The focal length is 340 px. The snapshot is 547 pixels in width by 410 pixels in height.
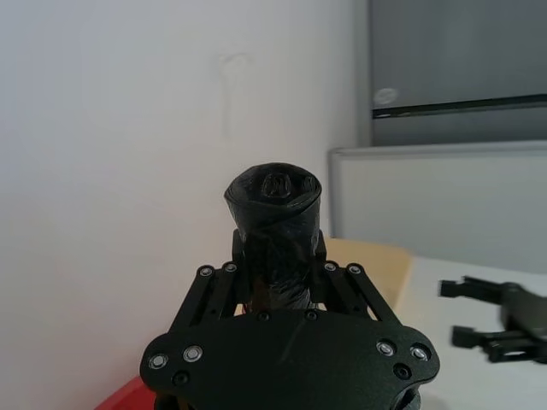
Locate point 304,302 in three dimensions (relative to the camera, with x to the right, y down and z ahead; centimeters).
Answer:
(1.5, 5.1, 16.6)

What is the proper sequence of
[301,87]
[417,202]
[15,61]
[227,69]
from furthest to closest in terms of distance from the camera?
[417,202] → [301,87] → [227,69] → [15,61]

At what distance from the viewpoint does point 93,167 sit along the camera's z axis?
33.3 cm

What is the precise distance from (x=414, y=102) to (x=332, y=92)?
43.8 centimetres

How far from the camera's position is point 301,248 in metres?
0.15

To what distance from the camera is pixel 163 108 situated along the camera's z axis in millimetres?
388

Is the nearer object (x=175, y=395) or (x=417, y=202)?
(x=175, y=395)

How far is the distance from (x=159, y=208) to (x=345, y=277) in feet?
0.97

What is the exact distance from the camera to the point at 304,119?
25.70 inches

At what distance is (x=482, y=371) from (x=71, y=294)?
46.4 centimetres

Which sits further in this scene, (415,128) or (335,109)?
(415,128)

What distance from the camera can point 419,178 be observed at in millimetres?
741

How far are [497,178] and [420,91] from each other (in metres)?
0.46

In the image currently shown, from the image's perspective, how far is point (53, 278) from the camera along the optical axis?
0.31 meters

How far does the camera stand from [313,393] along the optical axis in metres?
0.09

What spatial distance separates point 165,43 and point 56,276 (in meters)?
0.27

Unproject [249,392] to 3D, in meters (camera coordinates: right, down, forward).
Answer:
(-0.007, 0.054, 0.094)

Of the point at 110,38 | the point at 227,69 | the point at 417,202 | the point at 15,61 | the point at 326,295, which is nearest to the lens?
the point at 326,295

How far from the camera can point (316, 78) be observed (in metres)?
0.68

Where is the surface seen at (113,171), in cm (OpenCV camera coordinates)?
(-16.8, -3.0, 34.9)

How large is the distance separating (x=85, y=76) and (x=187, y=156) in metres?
0.14

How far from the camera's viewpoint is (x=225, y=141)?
1.554 ft
